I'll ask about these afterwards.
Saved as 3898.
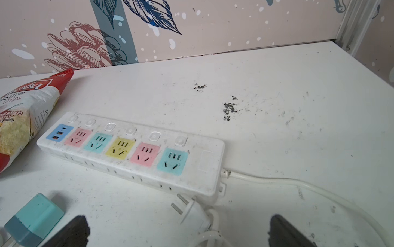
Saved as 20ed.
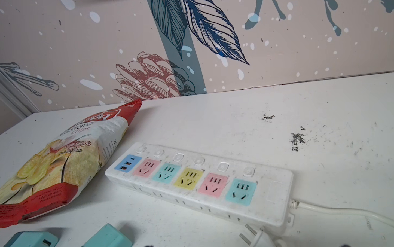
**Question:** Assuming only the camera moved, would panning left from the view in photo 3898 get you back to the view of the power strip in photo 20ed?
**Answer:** yes

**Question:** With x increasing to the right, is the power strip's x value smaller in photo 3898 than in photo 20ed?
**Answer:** yes

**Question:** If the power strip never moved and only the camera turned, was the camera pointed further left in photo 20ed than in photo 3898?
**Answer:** yes

